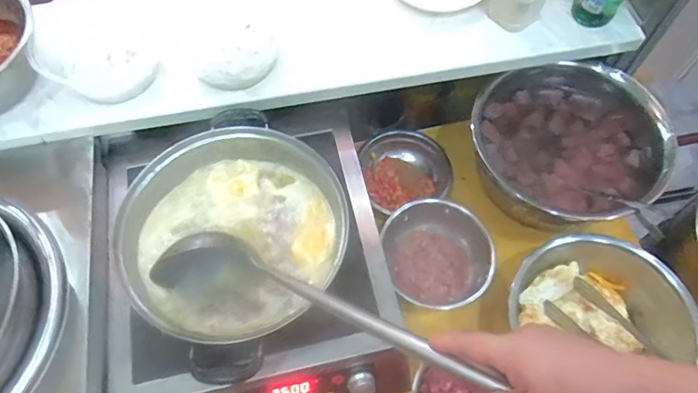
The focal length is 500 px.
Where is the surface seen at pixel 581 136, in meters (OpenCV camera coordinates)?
(0.384, -0.100, 0.824)

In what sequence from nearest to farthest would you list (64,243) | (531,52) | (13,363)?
(13,363), (64,243), (531,52)

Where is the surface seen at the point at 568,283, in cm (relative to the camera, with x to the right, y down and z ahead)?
(33.5, 13.3, 75.9)

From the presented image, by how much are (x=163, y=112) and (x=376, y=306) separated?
393 millimetres

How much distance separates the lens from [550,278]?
75.5 centimetres

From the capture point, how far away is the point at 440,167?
846 millimetres

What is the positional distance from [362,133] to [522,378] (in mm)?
669

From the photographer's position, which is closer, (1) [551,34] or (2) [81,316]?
(2) [81,316]

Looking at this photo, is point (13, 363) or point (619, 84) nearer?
point (13, 363)

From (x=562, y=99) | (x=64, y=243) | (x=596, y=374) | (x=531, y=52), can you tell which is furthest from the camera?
(x=562, y=99)

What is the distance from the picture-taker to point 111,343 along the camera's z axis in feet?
1.930

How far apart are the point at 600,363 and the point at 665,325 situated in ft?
1.566

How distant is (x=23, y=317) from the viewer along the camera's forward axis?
0.565 meters

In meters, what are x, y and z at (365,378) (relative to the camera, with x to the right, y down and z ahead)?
(0.021, 0.229, 0.624)

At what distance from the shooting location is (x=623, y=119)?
0.797 m

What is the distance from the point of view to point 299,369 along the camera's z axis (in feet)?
2.023

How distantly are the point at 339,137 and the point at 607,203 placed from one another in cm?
40.4

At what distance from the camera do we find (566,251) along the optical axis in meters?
0.802

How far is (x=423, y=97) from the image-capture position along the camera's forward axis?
3.227ft

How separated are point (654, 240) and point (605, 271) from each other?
0.138 m

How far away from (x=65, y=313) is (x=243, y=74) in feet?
1.222

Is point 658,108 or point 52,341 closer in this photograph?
point 52,341

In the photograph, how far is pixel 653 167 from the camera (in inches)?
30.76
